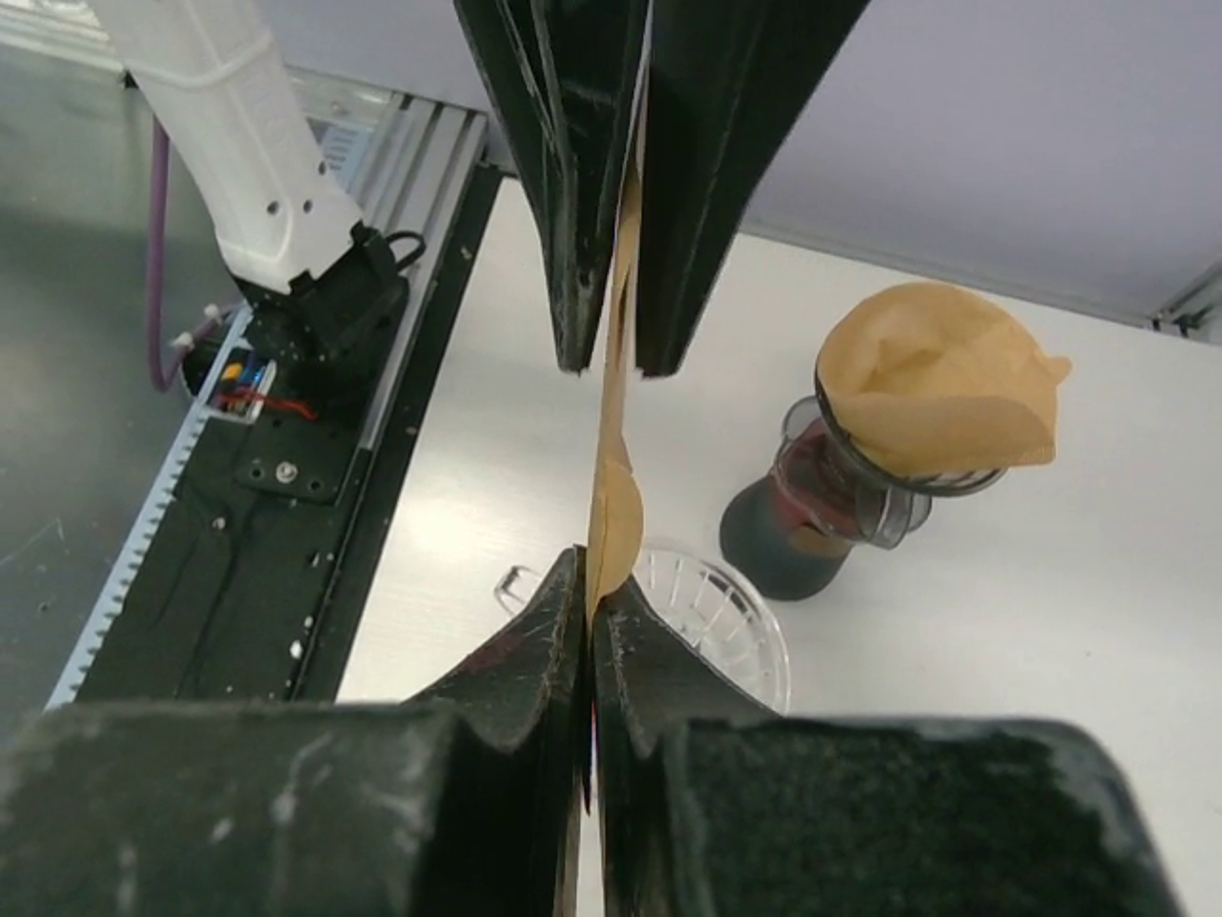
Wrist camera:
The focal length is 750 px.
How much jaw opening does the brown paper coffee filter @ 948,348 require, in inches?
4.3
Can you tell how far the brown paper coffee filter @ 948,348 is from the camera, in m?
0.388
